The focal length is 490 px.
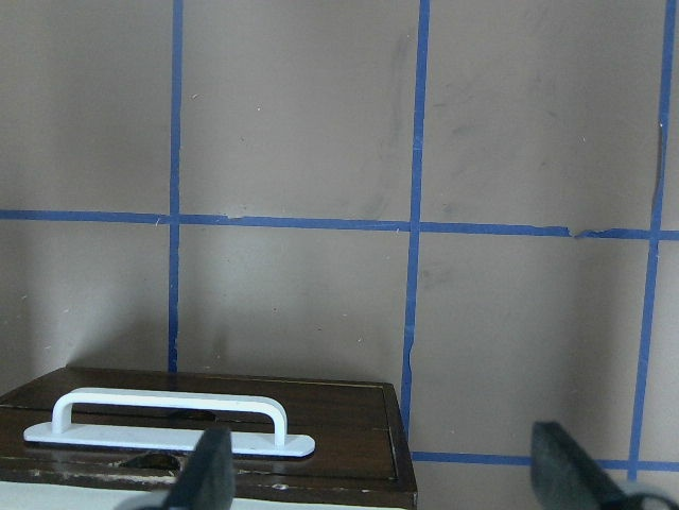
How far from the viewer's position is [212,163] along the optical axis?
0.50 metres

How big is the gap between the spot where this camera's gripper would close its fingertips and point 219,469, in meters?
0.05

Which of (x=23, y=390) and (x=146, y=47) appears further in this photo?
(x=146, y=47)

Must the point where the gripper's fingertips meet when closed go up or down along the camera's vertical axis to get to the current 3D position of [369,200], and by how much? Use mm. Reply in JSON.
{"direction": "up", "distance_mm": 112}

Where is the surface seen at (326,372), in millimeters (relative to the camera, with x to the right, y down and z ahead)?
(-20, 125, 509)

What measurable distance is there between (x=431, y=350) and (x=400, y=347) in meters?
0.03

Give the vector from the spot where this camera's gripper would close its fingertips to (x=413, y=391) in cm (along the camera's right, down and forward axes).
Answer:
(5.9, 8.5, 34.9)

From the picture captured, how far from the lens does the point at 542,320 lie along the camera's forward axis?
1.638 ft

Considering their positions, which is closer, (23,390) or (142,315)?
(23,390)

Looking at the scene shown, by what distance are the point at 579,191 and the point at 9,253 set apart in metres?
0.59

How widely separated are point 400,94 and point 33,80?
37.1 cm

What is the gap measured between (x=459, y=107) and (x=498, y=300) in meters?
0.20

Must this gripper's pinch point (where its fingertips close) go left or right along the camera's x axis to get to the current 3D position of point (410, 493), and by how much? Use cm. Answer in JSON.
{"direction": "right", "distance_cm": 2.9}

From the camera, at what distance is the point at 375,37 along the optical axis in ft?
1.58

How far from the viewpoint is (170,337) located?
0.51 m

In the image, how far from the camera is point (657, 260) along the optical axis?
49.2 centimetres

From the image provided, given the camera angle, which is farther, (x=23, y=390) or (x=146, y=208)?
(x=146, y=208)

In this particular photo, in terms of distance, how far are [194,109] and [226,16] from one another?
3.81 inches

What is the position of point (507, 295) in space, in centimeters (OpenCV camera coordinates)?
(16.4, 4.5, 49.8)

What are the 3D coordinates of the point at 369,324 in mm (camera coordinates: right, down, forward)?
(24, 75, 505)

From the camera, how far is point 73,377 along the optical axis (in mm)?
481

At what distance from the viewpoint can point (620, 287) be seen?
49.5cm

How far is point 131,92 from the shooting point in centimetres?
49.3

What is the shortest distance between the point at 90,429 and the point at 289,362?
199mm

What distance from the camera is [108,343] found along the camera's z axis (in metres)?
0.51
